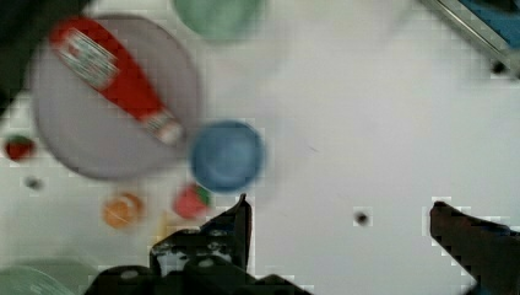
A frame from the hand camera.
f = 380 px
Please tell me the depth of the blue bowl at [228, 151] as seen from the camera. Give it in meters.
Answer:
0.493m.
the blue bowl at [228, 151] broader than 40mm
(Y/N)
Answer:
Y
